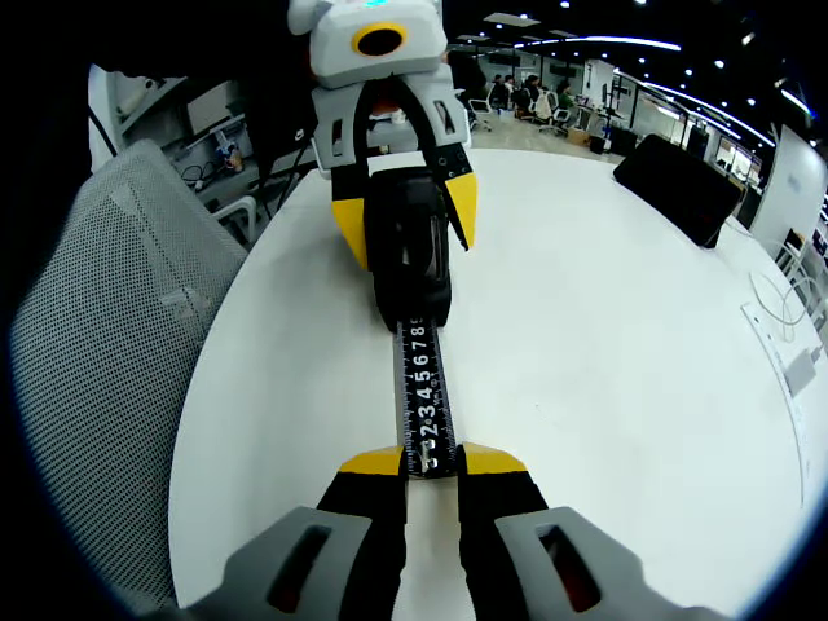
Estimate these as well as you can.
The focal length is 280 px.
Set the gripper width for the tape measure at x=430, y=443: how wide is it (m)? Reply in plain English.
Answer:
About 0.023 meters.
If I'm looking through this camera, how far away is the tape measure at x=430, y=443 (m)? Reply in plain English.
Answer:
0.116 meters, roughly.
